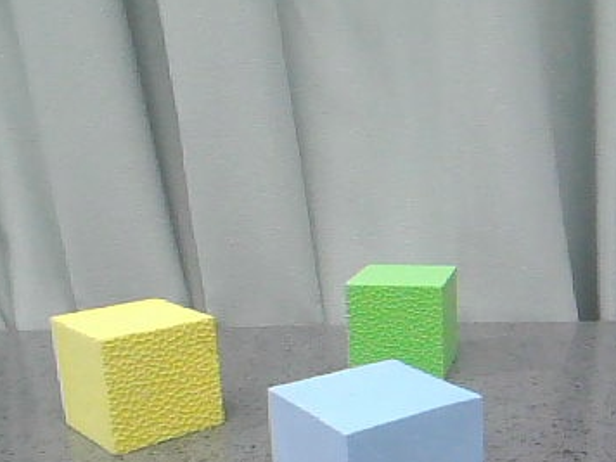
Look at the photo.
Measure the width of the yellow cube located at (139, 365) from the image.
A: 4.1 cm
B: 2.1 cm
C: 8.1 cm
Answer: C: 8.1 cm
When you look at this photo, can you tell me which of the two, the yellow cube located at (139, 365) or the blue block located at (369, 433), is positioned farther away from the camera that took it?
A: the yellow cube
B: the blue block
Answer: A: the yellow cube
